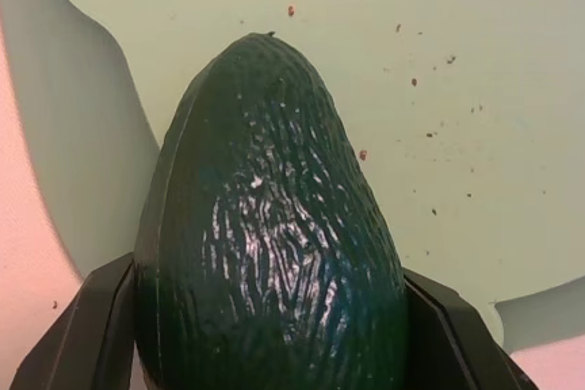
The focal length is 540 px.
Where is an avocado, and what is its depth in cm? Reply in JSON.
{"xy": [272, 308], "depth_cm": 9.2}
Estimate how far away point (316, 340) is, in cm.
9.2
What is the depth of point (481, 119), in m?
0.14
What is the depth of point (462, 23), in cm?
13.7
